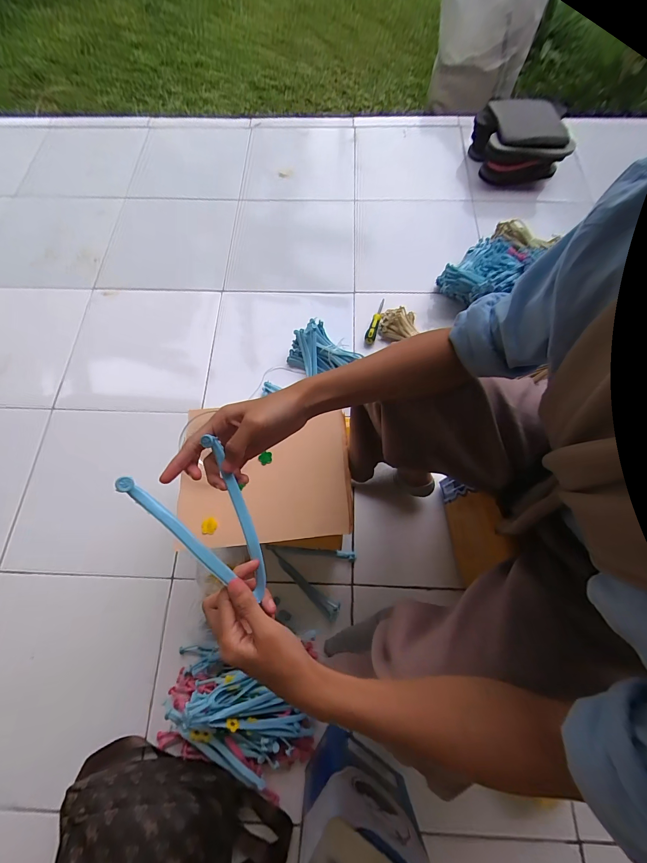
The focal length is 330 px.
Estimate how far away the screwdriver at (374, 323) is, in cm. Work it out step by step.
Opposite edges: (382, 299), (370, 346)
Actual size across the view ≈ 13.5 cm
Size in pixels = √((382 - 370)² + (346 - 299)²) = 49 px
Depth = focal length × actual size / size in pixels = 330 × 13.5 / 49 = 90.9 cm
